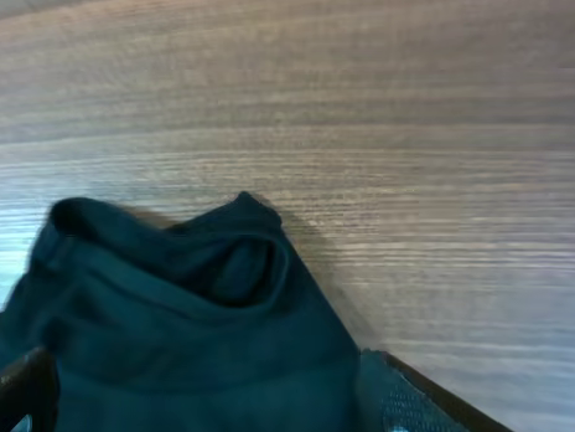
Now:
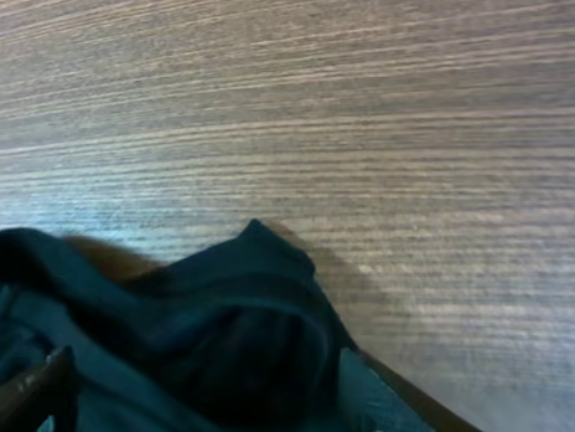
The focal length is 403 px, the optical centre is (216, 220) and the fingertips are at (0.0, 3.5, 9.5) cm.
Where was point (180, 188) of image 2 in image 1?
[190, 171]
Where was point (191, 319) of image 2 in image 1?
[205, 247]
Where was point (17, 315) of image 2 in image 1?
[76, 258]
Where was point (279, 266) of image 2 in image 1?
[261, 217]
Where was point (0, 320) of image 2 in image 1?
[63, 262]
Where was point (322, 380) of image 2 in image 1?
[286, 279]
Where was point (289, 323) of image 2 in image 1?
[267, 246]
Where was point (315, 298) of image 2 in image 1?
[281, 239]
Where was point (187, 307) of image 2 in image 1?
[202, 240]
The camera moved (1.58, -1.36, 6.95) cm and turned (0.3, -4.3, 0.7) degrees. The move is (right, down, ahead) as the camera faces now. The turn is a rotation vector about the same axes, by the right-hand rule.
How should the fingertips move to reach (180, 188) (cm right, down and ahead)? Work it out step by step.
In image 1: (190, 171)
Lens distortion: small
With the camera's turn undone = (190, 171) rotated by (-0.3, 4.3, -0.7) degrees = (220, 173)
Shift in x = 220 - 180 = 40 px
Pixels from centre = 220 - 216 = 4 px
Depth = (focal length * move right - pixels from centre * move ahead) / shift = (403 * 1.58 - 4 * 6.95) / 40 = (636.74 - 27.8) / 40 = 608.94 / 40 = 15.2 cm
Right of the camera = (x - centre x) * depth / focal length = (180 - 216) * 15.2 / 403 = -1.4 cm
Down from the camera = (y - centre y) * depth / focal length = (188 - 220) * 15.2 / 403 = -1.2 cm
From the fingertips = (right, down, depth) - fingertips = (-1.4, -1.2, 15.2) - (0.0, 3.5, 9.5) = (-1.4, -4.7, 5.7) cm
Is that point where the fingertips would close? no
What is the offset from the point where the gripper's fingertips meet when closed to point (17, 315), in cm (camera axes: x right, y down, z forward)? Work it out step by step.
In image 1: (76, 258)
Lens distortion: small
With the camera's turn undone = (76, 258) rotated by (-0.3, 4.3, -0.7) degrees = (110, 261)
Shift in x = 110 - 17 = 93 px
Pixels from centre = 110 - 216 = -106 px
Depth = (focal length * move right - pixels from centre * move ahead) / shift = (403 * 1.58 - (-106) * 6.95) / 93 = (636.74 - (-736.7)) / 93 = 1373.44 / 93 = 14.8 cm
Right of the camera = (x - centre x) * depth / focal length = (17 - 216) * 14.8 / 403 = -7.3 cm
Down from the camera = (y - centre y) * depth / focal length = (315 - 220) * 14.8 / 403 = 3.5 cm
From the fingertips = (right, down, depth) - fingertips = (-7.3, 3.5, 14.8) - (0.0, 3.5, 9.5) = (-7.3, 0.0, 5.3) cm
Is that point where the fingertips would close? no
